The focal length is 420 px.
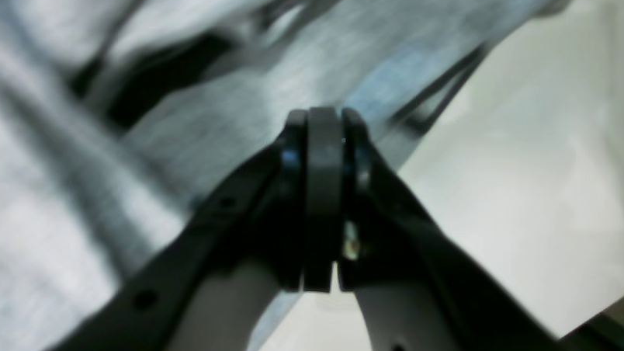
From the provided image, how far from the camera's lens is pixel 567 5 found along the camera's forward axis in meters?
0.15

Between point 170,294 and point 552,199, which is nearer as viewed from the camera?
point 170,294

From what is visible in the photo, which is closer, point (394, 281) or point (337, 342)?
point (394, 281)

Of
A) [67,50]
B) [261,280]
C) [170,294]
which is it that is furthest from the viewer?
[67,50]

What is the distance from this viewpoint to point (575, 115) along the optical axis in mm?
157

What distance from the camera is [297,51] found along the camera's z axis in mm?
143

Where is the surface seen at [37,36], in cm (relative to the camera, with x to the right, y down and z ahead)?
(-8.7, -4.4, 13.5)

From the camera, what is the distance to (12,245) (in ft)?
0.49

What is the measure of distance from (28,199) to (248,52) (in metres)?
0.09

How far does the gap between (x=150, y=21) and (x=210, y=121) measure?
0.04 m

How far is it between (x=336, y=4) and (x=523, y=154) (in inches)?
3.54

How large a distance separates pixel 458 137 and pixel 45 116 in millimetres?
143

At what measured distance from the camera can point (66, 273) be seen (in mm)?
152

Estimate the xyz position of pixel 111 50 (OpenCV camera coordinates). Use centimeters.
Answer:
(-6.4, -4.0, 13.6)

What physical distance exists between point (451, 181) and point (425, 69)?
0.146 feet

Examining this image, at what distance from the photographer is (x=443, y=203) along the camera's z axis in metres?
0.16

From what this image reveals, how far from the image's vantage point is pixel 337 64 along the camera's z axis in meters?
0.14

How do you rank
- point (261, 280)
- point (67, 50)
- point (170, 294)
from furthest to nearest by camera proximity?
point (67, 50) > point (261, 280) > point (170, 294)

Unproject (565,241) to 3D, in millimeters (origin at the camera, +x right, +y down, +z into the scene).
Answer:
(103, 27, 168)

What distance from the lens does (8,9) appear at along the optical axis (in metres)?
0.13

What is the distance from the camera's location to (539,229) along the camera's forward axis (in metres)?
0.17

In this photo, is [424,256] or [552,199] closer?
[424,256]

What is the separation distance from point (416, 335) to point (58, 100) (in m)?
0.13
